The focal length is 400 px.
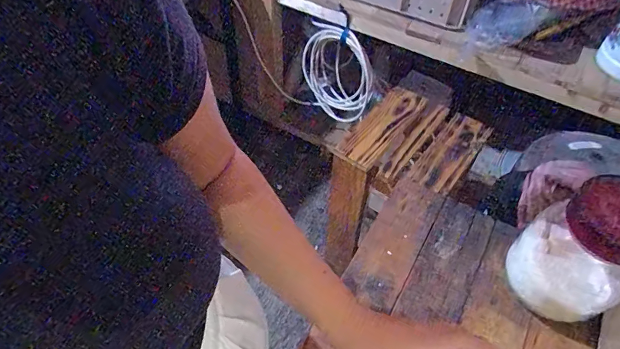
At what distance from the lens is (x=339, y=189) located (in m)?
0.976

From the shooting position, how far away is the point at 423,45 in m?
1.120

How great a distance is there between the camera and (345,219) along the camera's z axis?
1.003m

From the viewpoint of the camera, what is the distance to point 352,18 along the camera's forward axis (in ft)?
3.722

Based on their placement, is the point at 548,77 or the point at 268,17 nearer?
the point at 548,77

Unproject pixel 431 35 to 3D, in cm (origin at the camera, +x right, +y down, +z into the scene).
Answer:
(33.7, -38.5, 112.3)

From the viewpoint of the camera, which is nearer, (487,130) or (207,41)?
(487,130)

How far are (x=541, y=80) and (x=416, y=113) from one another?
0.320 meters

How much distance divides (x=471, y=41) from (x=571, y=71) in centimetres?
26.4

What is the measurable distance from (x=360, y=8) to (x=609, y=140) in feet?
2.279

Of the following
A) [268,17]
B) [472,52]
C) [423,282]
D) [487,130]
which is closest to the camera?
[423,282]

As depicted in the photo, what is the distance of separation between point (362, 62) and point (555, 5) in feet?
1.678

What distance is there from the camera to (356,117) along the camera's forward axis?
1.341m

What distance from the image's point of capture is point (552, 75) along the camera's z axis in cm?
98.7

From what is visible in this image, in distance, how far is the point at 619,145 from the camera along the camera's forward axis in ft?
2.864

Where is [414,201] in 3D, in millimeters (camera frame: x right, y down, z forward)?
(182, 48, 704)

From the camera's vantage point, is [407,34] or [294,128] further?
[294,128]

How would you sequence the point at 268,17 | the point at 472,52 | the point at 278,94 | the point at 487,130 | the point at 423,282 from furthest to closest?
1. the point at 278,94
2. the point at 268,17
3. the point at 472,52
4. the point at 487,130
5. the point at 423,282

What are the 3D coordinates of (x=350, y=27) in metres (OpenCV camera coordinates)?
(0.115, -0.421, 1.157)

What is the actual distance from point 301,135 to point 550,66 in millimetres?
847

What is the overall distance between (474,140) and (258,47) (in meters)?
0.805

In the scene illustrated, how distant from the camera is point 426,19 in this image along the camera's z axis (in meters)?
1.099

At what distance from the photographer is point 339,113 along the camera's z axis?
1.381 meters
